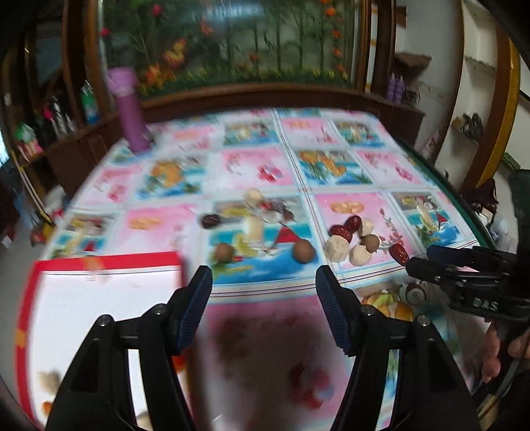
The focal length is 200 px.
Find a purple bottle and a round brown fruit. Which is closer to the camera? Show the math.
Purple bottle: pixel (400, 86), depth ~ 95.6 cm
Round brown fruit: pixel (304, 253), depth ~ 20.4 cm
Compare the depths: 20.4 < 95.6
Closer: round brown fruit
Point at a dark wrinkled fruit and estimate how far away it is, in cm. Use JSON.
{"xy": [335, 229], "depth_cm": 22.8}
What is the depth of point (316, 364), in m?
0.14
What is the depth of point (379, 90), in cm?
114.7
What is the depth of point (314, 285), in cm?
19.6
